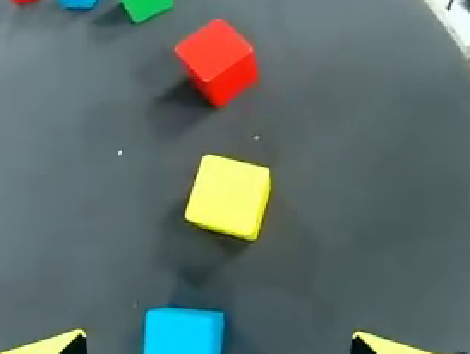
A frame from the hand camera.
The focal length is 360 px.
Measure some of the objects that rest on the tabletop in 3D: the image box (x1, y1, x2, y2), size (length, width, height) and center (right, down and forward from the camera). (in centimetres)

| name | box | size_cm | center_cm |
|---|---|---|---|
| red cube | [175, 19, 259, 107] | [3.3, 3.2, 2.9] | [-0.9, -5.9, 18.8] |

